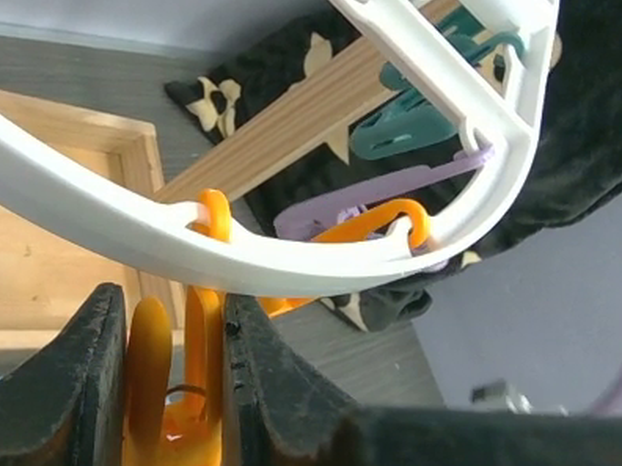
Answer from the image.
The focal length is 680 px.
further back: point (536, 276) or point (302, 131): point (536, 276)
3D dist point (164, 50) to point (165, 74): 0.038 metres
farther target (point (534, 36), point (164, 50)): point (164, 50)
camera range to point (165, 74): 0.827 metres
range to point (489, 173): 0.209 metres
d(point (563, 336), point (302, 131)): 0.529 metres
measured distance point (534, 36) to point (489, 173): 0.080 metres
